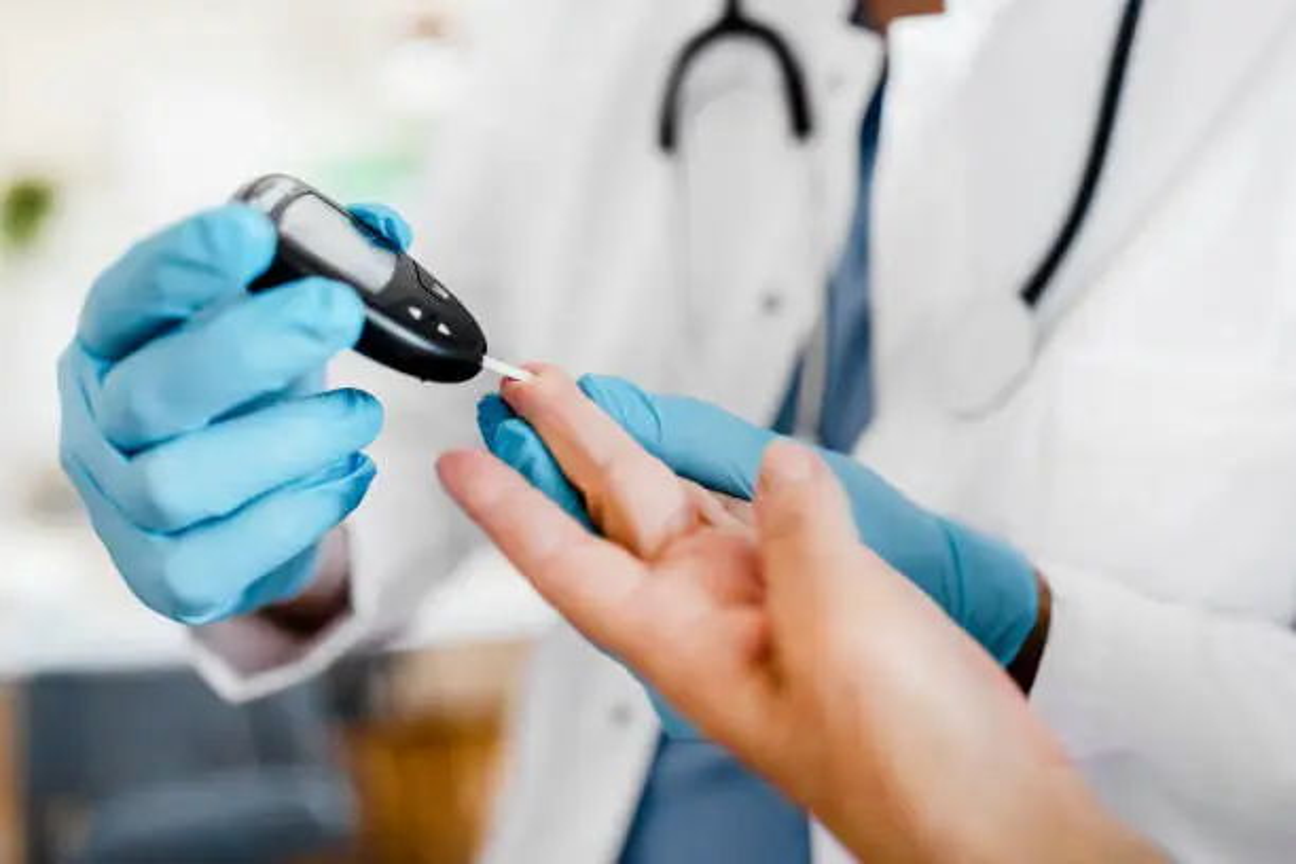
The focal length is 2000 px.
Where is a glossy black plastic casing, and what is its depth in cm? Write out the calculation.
Pixel: (390, 310)
Edges: (240, 189), (477, 371)
Apparent size = sqrt((477 - 240)^2 + (371 - 189)^2) = 299 px
True size: about 8.7 cm
Depth = focal length * true size / apparent size = 2000 * 8.7 / 299 = 58.2 cm
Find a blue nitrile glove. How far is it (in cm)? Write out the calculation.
Pixel: (733, 471)
Edges: (488, 399), (1038, 598)
Apparent size = sqrt((1038 - 488)^2 + (598 - 399)^2) = 585 px
True size: about 18.1 cm
Depth = focal length * true size / apparent size = 2000 * 18.1 / 585 = 61.9 cm
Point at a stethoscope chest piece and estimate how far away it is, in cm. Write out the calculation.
Pixel: (983, 356)
Edges: (949, 411), (1019, 299)
Apparent size = sqrt((1019 - 949)^2 + (411 - 299)^2) = 132 px
True size: about 4.7 cm
Depth = focal length * true size / apparent size = 2000 * 4.7 / 132 = 71.2 cm
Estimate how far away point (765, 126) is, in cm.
83.3
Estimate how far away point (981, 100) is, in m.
0.75
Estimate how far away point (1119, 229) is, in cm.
70.8
